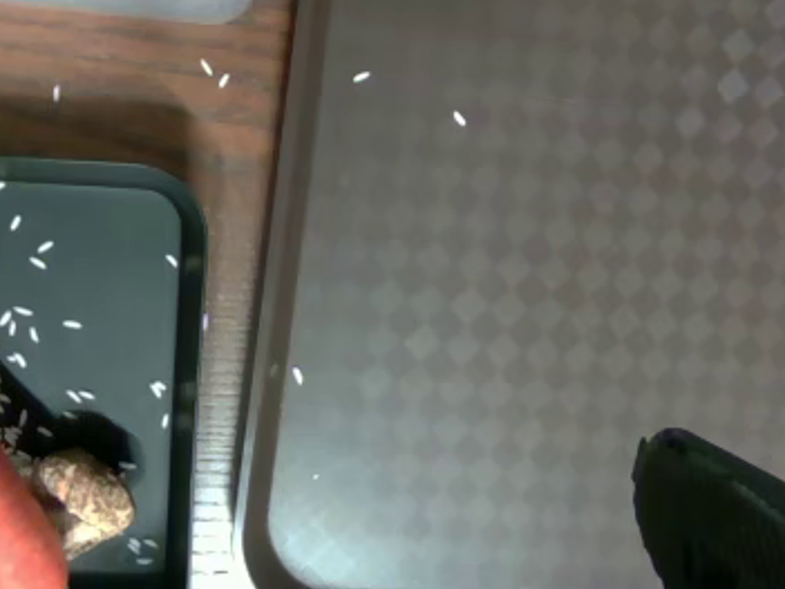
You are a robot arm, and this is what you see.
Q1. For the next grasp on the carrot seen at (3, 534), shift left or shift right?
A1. left

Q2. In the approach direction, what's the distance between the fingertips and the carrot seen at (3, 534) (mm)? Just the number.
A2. 99

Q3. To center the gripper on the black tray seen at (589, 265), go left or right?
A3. right

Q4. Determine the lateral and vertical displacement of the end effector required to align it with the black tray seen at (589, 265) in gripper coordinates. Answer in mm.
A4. 127 right, 85 down

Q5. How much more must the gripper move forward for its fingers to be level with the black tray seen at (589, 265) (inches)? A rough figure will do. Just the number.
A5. 8

